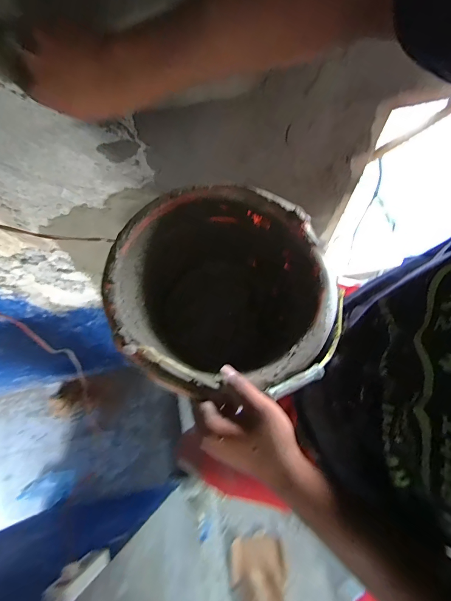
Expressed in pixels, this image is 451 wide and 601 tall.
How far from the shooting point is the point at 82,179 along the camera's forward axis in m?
0.667

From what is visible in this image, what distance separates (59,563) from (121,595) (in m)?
0.212

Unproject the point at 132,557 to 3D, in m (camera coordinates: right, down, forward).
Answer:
(-0.317, 0.880, 1.191)

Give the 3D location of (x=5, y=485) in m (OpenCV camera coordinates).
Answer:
(-1.298, 1.097, 2.059)

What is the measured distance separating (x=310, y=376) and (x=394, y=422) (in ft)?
0.321

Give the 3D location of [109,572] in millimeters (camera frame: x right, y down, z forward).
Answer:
(-344, 809, 1034)

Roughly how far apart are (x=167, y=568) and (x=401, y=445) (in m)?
1.533

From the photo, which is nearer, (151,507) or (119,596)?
(119,596)

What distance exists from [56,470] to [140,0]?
8.341ft

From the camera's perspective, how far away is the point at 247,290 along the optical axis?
0.626 meters

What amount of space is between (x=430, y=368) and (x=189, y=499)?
1.910m

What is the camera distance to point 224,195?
489 mm

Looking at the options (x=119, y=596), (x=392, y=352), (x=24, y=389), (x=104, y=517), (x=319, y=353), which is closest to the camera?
(x=392, y=352)

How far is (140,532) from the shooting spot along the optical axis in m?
1.294

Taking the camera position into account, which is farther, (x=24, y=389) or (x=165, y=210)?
(x=24, y=389)

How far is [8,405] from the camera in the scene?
7.591ft

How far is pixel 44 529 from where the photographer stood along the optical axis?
127.1cm

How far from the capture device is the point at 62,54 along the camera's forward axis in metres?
0.338

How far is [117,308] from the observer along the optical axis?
43.0cm

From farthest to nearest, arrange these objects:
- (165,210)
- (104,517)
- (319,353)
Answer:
(104,517), (165,210), (319,353)

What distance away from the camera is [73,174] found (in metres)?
0.649

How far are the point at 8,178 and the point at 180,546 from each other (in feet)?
5.530

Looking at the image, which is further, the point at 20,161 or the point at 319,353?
the point at 20,161
